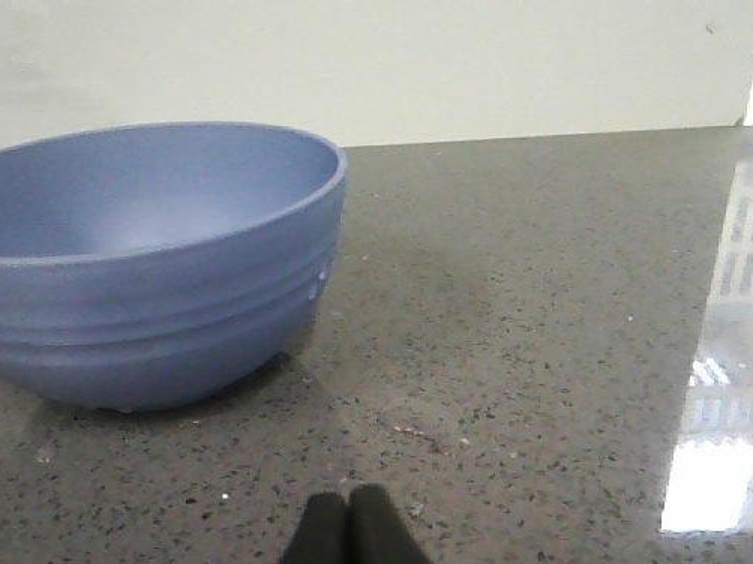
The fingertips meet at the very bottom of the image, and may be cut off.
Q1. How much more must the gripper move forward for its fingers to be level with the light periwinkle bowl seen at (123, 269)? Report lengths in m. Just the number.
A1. 0.085

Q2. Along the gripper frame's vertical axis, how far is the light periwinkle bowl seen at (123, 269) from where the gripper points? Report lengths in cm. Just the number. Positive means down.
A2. -2.3

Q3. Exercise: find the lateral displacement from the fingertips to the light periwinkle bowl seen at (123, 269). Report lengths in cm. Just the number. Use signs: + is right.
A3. -5.8

